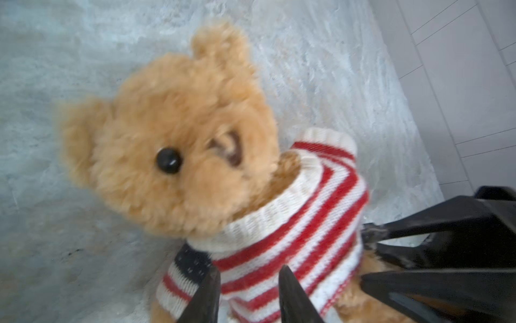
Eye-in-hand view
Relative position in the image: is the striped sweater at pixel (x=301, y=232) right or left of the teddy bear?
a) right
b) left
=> a)
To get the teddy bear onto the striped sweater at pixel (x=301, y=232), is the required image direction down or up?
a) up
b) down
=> b)
